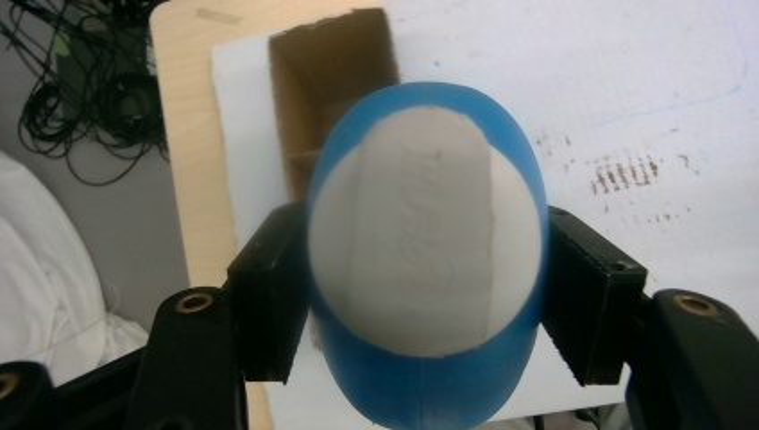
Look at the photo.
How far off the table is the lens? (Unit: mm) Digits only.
453
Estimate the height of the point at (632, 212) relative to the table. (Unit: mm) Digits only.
0
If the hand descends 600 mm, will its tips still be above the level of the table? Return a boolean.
false
